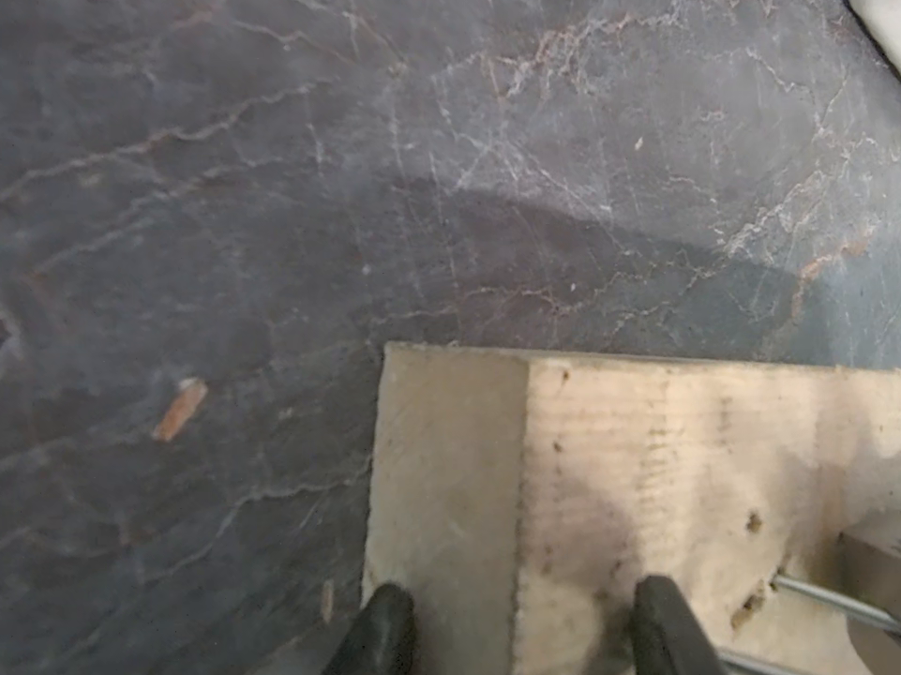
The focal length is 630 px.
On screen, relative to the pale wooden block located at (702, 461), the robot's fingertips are lower.
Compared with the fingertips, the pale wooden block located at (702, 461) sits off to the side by 3.2 centimetres to the right.
